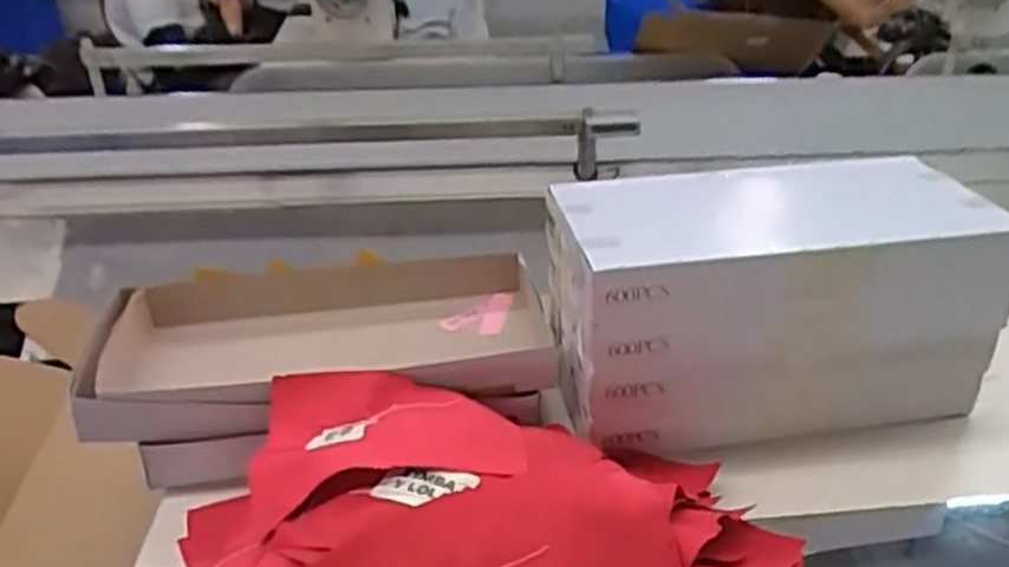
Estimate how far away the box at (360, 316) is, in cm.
67.1
